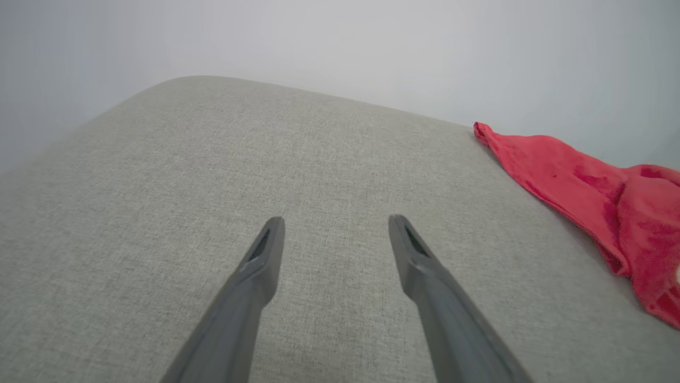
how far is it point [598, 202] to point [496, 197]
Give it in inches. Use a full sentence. A straight line from point [598, 202] to point [496, 197] would be 4.0 inches long.
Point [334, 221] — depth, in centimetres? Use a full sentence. From the viewpoint of this photo, point [334, 221] is 20.5 centimetres away.
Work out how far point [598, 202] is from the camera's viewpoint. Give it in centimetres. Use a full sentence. In camera coordinates, point [598, 202] has a depth of 24.7 centimetres.
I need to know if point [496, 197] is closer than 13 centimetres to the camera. No.
